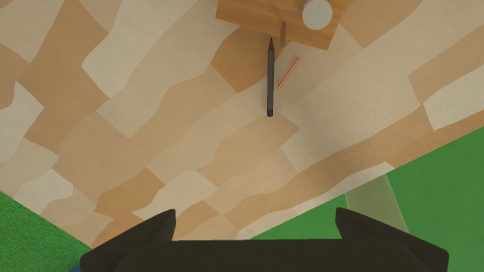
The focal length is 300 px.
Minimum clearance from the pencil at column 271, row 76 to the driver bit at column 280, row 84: 0.2 inches
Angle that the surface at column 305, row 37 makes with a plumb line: 90°
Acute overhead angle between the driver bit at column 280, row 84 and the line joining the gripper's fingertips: 61°
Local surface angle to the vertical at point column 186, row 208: 90°
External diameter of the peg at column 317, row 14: 1.0 inches
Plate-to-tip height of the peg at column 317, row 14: 0.5 inches
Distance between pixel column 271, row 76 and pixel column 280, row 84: 0.7 inches
